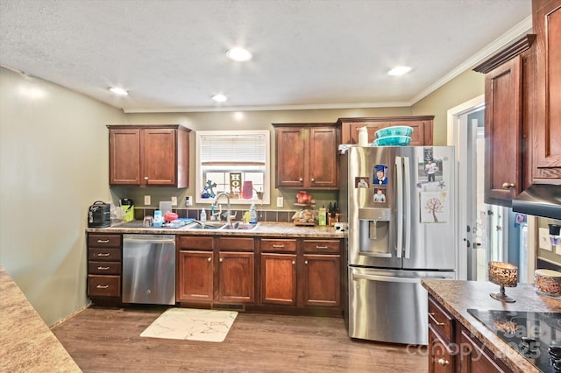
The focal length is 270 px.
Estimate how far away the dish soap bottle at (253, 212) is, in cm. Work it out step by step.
Edge pixels: (253, 202), (254, 223)
Real span ≈ 29.3 cm
Span in the image = sqrt((254 - 253)^2 + (223 - 202)^2) = 21 px
Depth = focal length * real span / span in the image = 270 * 29.3 / 21 = 376.7 cm
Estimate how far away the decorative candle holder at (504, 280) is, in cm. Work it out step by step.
Edge pixels: (502, 261), (502, 302)
Real span ≈ 20.3 cm
Span in the image = 302 - 261 = 41 px
Depth = focal length * real span / span in the image = 270 * 20.3 / 41 = 133.7 cm
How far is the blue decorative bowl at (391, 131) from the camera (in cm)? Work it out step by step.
Edge pixels: (375, 132), (413, 131)
Real span ≈ 36.8 cm
Span in the image = sqrt((413 - 375)^2 + (132 - 131)^2) = 38 px
Depth = focal length * real span / span in the image = 270 * 36.8 / 38 = 261.5 cm
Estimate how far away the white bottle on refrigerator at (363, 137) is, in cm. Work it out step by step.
Edge pixels: (363, 126), (363, 146)
Real span ≈ 20.8 cm
Span in the image = 146 - 126 = 20 px
Depth = focal length * real span / span in the image = 270 * 20.8 / 20 = 280.8 cm
